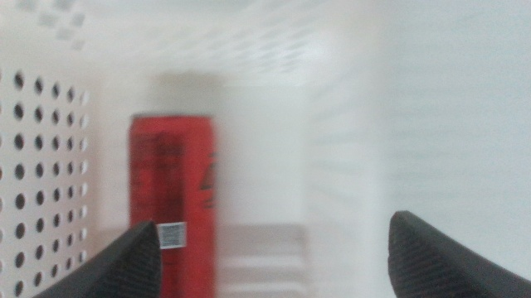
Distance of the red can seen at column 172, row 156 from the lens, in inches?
About 8.6 in from the camera.
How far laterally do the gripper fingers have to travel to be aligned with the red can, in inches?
Looks like 2.3 in left.
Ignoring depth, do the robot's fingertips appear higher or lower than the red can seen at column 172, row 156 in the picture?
The robot's fingertips are lower in the picture.
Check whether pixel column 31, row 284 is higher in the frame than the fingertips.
No.
